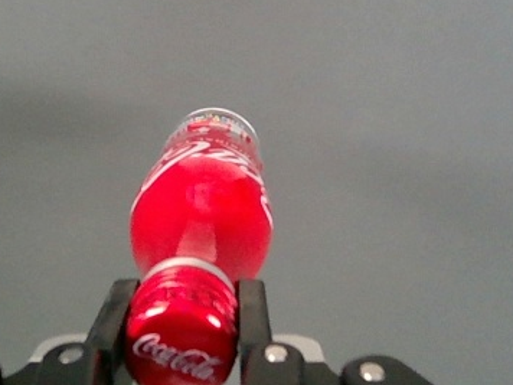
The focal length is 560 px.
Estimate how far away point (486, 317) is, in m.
0.711
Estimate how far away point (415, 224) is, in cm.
66.3
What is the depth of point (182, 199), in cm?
17.7
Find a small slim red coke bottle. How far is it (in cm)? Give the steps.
Pixel: (201, 224)
Edge pixels: (133, 252), (264, 257)
Span in the image = sqrt((264 - 133)**2 + (257 - 252)**2) = 131 px
True span ~ 4.3 cm
Depth = focal length * true span / span in the image = 560 * 4.3 / 131 = 18.4 cm
